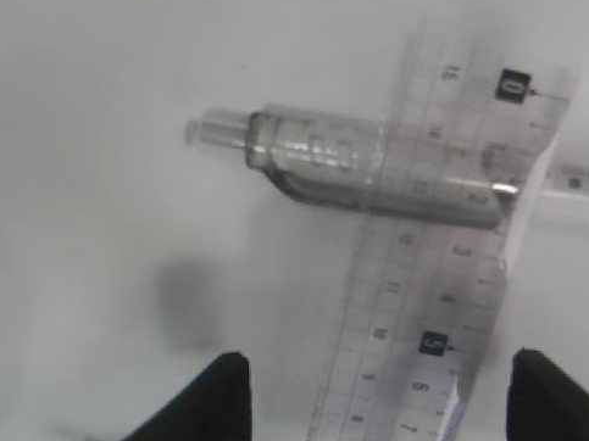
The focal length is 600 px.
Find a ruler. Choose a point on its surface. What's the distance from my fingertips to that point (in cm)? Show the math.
Where the fingertips would meet: pixel (380, 396), depth ~ 12.0 cm
Ruler: pixel (474, 116), depth ~ 10.6 cm
Forward = object depth - fingertip depth = 10.6 - 12.0 = -1.4 cm
Right of the fingertips ~ 1.6 cm
Down from the fingertips ~ -5.3 cm
Total distance = sqrt(forward**2 + right**2 + down**2) = sqrt((-1.4)**2 + 1.6**2 + (-5.3)**2) = 5.7 cm
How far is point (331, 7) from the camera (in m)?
0.106
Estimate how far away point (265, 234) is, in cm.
12.1
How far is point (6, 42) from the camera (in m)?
0.111
